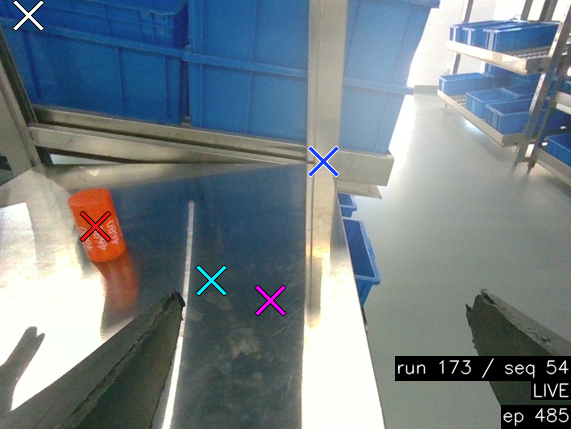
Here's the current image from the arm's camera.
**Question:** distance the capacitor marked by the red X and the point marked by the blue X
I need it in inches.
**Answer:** 17.9

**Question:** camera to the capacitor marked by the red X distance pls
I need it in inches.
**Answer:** 16.9

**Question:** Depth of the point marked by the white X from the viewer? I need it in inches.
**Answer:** 29.0

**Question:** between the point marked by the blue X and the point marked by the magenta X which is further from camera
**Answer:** point marked by the blue X

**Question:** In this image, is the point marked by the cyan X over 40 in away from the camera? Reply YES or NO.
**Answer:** NO

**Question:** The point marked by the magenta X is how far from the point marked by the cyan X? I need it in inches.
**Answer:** 3.2

